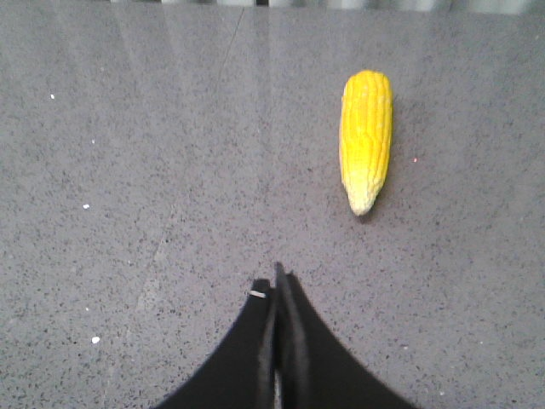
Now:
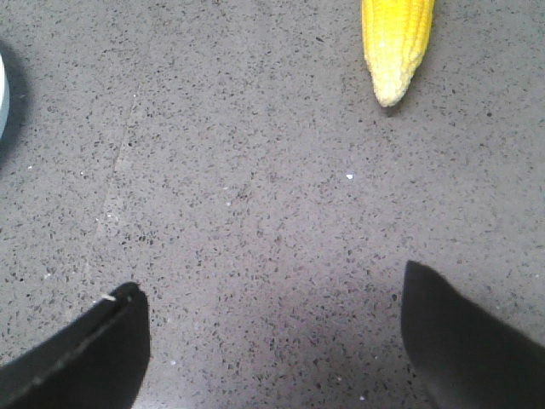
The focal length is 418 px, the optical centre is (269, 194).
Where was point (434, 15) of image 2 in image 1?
[392, 155]
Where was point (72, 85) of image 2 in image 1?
[125, 199]
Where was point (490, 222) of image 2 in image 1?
[443, 301]
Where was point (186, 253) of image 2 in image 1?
[207, 322]
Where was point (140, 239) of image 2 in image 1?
[171, 311]
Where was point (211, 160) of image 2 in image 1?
[228, 253]
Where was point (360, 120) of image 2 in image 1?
[341, 225]
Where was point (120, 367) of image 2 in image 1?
on the gripper
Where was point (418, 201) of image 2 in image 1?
[387, 285]
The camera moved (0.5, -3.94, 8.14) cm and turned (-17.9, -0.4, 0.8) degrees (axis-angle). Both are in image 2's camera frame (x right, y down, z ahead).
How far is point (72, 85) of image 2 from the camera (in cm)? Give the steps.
Same point in image 1: (125, 199)
Lens distortion: small
Without the rotation = (125, 199) rotated by (17.9, 0.4, -0.8) degrees = (121, 67)
Disparity in x = 121 - 72 = 49 px
Pixels from centre = 121 - 269 = -148 px
Depth = (focal length * move right - pixels from centre * move ahead) / disparity = (418 * 0.5 - (-148) * 8.14) / 49 = (209 - (-1204.72)) / 49 = 1413.72 / 49 = 28.9 cm
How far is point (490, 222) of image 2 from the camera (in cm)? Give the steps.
Same point in image 1: (443, 301)
Lens distortion: small
Without the rotation = (443, 301) rotated by (17.9, 0.4, -0.8) degrees = (442, 166)
Disparity in y = 166 - 222 = -56 px
Pixels from centre = 166 - 194 = -28 px
Depth = (focal length * move down - pixels from centre * move ahead) / disparity = (418 * (-3.94) - (-28) * 8.14) / (-56) = (-1646.92 - (-227.92)) / (-56) = -1419 / (-56) = 25.3 cm
